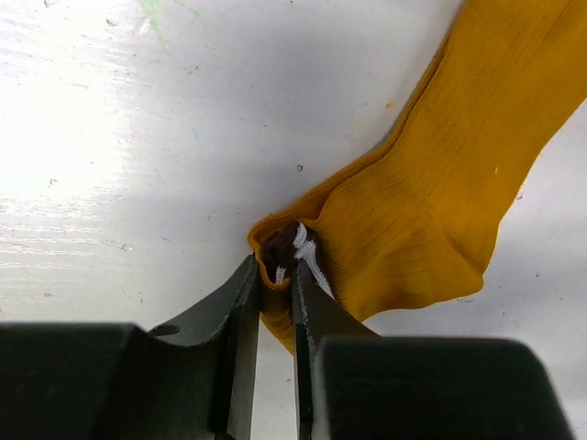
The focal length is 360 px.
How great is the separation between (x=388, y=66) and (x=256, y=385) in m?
0.172

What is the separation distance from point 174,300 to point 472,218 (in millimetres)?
146

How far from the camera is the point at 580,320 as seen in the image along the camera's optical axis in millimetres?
258

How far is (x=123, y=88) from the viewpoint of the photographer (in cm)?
11.4

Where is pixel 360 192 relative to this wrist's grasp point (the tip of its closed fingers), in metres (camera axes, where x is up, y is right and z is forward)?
(0.030, 0.035, 0.003)

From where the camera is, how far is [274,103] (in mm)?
129

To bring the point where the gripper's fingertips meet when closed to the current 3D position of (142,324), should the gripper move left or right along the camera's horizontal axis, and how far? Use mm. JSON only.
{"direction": "left", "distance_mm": 61}

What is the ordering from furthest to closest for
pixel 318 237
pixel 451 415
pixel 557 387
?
pixel 557 387
pixel 318 237
pixel 451 415

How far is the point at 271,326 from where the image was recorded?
16.1cm

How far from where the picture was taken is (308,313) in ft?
0.284

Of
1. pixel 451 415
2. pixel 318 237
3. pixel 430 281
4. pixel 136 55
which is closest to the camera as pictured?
pixel 451 415

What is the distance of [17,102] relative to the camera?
109 millimetres

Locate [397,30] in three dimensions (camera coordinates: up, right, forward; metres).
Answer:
(0.069, 0.038, 0.129)

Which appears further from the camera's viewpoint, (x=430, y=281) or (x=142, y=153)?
(x=430, y=281)

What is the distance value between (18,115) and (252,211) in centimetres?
8.3

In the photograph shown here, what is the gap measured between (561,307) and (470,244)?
0.124 meters

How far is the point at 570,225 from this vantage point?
20.5 centimetres

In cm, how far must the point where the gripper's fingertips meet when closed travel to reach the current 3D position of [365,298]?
5.5

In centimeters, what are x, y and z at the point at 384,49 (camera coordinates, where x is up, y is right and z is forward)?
(6.3, 3.4, 13.0)

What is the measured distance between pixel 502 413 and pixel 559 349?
31.6 cm

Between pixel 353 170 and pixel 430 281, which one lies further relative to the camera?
pixel 430 281

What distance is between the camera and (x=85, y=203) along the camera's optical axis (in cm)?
12.8

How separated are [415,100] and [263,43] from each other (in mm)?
64

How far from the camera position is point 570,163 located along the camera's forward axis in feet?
0.597

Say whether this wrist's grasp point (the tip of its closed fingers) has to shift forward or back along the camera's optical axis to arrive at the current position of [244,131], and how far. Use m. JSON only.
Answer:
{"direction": "back", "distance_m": 0.018}

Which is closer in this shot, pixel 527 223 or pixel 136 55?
pixel 136 55

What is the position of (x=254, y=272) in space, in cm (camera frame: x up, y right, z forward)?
(-1.7, -1.3, 12.1)
